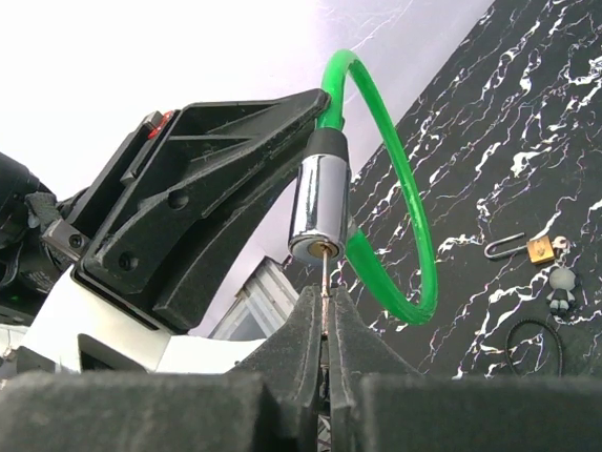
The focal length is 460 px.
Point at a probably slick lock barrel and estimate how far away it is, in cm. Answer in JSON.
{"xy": [319, 218], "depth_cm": 16.2}
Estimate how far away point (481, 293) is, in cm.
56.5
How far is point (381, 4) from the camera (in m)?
0.73
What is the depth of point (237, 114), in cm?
22.5
